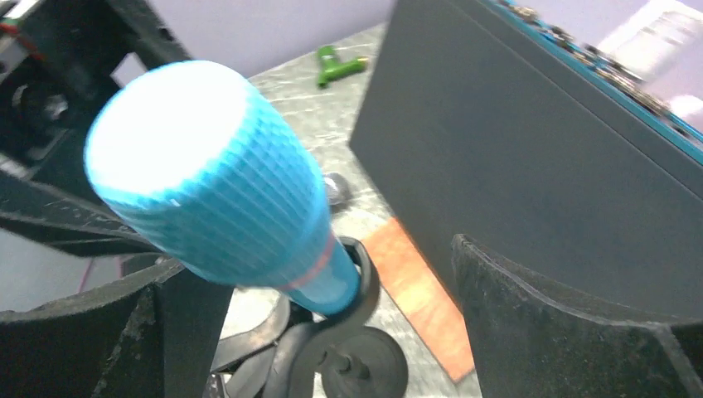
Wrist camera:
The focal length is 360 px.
> What's the camera's distance to the point at (x=60, y=264)?
59.8 cm
> Looking at this photo, is the point at (x=17, y=115) or the point at (x=226, y=128) farther from where the picture was taken?
the point at (x=17, y=115)
> In this picture, how far from the camera is the point at (x=6, y=133)?
17.9 cm
> What's the range from the camera to the point at (x=319, y=302)?
15.3 cm
> Farther one, the point at (x=627, y=84) or the point at (x=477, y=176)?
the point at (x=477, y=176)
> Give the 3D distance separating the point at (x=60, y=264) and the point at (x=17, y=115).
55.2 cm
